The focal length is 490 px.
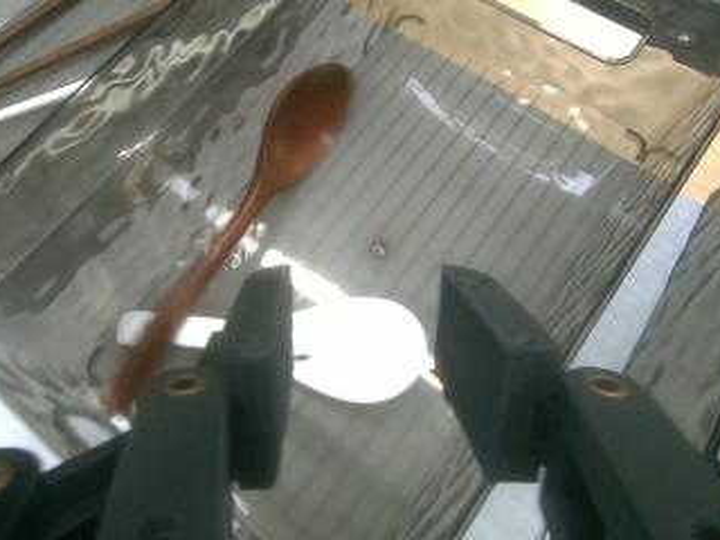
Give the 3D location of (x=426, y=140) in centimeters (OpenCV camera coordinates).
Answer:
(3.3, -6.6, 25.1)

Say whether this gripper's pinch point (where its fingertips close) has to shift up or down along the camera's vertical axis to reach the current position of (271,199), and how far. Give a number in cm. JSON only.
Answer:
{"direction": "up", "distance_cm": 4.1}

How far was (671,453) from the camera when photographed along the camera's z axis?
2.31 inches

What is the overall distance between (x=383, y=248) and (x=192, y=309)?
92mm

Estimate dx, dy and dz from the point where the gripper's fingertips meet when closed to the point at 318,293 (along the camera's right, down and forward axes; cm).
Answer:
(-1.9, 0.4, 11.2)

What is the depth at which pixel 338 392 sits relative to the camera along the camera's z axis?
0.196 m

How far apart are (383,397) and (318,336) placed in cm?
3.7

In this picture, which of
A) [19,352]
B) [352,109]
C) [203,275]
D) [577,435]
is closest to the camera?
[577,435]

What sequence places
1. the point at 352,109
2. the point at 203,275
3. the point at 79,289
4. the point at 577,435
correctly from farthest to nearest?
the point at 352,109, the point at 203,275, the point at 79,289, the point at 577,435

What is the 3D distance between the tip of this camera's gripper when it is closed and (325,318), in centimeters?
9.6

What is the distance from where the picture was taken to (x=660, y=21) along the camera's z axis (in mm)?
208

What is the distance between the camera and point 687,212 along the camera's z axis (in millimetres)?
245

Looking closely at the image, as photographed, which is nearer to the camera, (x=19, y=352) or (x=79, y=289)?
(x=19, y=352)

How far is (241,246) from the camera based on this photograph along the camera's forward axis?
0.754ft

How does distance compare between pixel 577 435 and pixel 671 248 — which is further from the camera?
pixel 671 248

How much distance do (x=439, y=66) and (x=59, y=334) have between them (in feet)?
0.740

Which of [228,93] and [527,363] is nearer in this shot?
[527,363]

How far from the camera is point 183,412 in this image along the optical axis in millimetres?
61

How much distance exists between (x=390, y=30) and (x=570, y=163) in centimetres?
11.9

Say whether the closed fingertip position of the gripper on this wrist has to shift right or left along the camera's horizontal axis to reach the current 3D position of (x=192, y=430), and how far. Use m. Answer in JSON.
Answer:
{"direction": "left", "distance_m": 0.020}

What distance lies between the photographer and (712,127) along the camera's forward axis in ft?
0.564

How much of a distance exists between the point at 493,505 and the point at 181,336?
146 mm

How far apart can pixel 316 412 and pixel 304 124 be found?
0.461ft

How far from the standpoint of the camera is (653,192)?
0.585 ft

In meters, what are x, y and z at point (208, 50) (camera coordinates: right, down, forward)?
(-0.067, -0.096, 0.209)

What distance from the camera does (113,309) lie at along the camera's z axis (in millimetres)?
207

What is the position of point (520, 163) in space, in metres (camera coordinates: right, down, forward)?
(0.079, -0.053, 0.249)
